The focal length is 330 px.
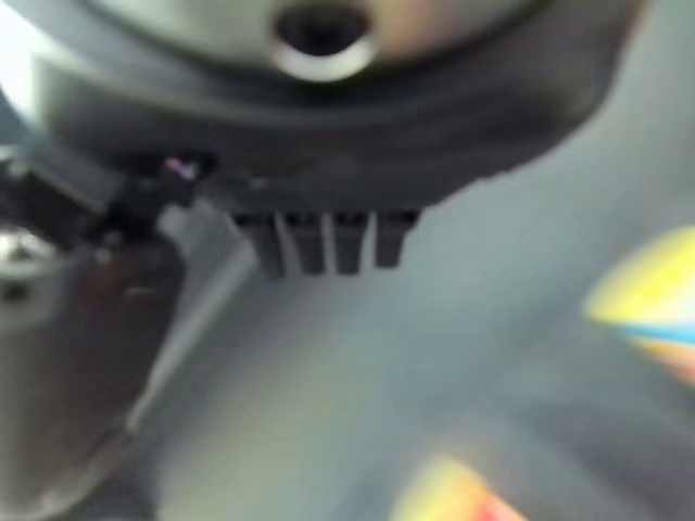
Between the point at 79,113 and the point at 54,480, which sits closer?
the point at 79,113

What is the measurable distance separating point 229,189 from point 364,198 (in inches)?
1.10

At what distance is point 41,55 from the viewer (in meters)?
0.042

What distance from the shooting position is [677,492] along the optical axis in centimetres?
26.2

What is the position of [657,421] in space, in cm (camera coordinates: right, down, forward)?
(26.3, 12.6, 27.3)

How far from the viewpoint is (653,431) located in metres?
0.273

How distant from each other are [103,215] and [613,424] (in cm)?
38.7

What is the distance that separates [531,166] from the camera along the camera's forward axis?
33.5 centimetres

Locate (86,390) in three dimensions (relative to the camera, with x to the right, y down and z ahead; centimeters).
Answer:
(-9.1, 4.2, 11.5)

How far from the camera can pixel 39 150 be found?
0.131 meters

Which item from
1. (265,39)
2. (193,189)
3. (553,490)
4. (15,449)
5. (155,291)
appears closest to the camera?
(265,39)

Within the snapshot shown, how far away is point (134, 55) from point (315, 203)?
3.9cm

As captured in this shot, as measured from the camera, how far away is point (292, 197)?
0.070 m

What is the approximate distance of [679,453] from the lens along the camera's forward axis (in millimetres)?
265

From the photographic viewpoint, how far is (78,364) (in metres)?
0.104

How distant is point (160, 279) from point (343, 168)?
2.50 inches

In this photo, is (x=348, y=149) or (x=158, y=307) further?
(x=158, y=307)

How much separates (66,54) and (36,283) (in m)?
0.073

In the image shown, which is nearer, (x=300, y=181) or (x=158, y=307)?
(x=300, y=181)

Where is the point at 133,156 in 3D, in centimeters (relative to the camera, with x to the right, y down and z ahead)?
(-3.6, -1.9, 5.5)

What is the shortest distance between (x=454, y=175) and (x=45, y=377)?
0.440ft

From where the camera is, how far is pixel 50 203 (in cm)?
8.8

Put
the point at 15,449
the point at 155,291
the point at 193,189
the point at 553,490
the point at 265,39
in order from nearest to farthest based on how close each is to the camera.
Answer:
the point at 265,39 → the point at 193,189 → the point at 155,291 → the point at 15,449 → the point at 553,490
